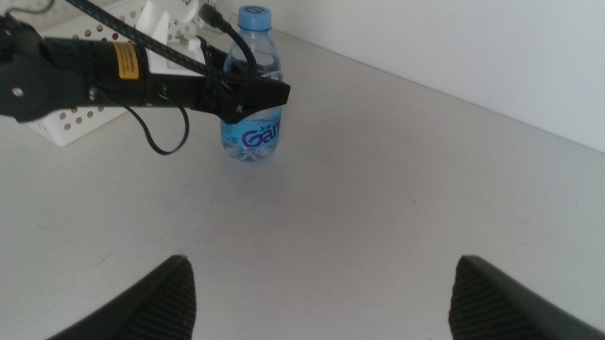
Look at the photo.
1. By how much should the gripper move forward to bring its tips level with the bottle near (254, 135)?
352 mm
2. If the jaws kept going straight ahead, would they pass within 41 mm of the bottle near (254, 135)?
nope
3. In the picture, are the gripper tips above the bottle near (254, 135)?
nope
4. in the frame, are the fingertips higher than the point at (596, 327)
yep
